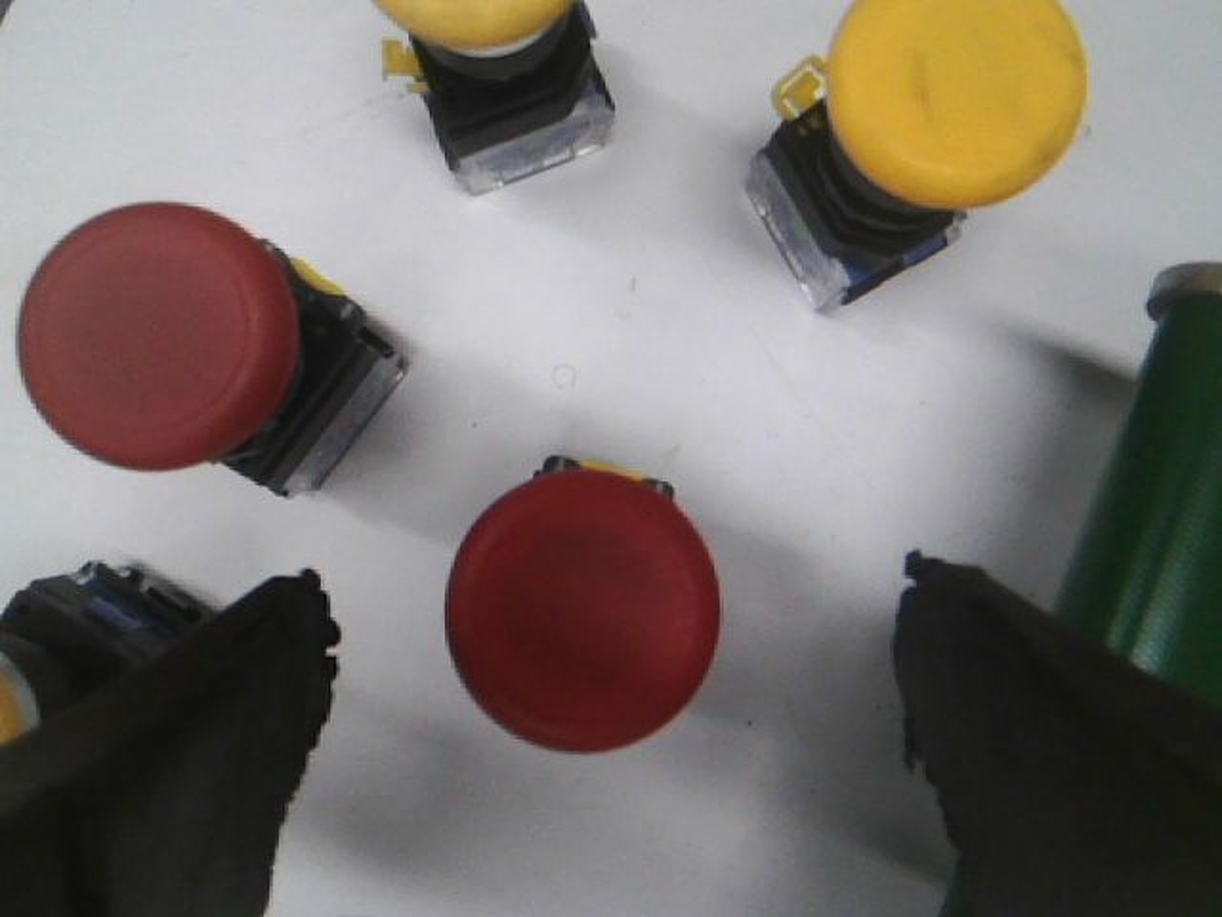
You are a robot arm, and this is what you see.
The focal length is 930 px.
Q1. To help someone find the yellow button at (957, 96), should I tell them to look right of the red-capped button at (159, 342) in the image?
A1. Yes

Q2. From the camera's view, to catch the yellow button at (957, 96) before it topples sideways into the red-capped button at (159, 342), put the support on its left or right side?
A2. Left

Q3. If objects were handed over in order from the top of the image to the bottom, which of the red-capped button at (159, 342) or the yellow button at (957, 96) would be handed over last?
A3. The red-capped button

